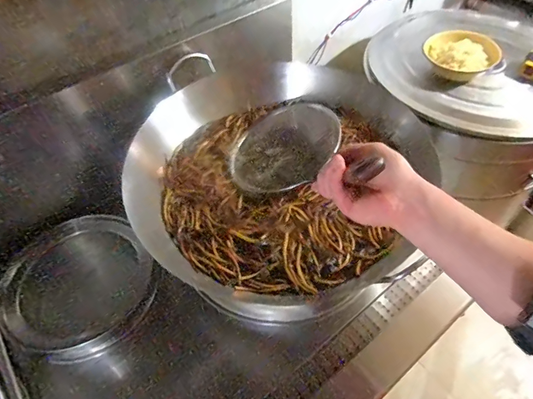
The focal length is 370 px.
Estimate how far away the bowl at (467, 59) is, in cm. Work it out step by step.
Endpoints: (423, 54), (502, 54)
True size ≈ 20.5 cm
Apparent size = 502 - 423 = 79 px
Distance from the camera = focal length * true size / apparent size = 370 * 20.5 / 79 = 96.0 cm
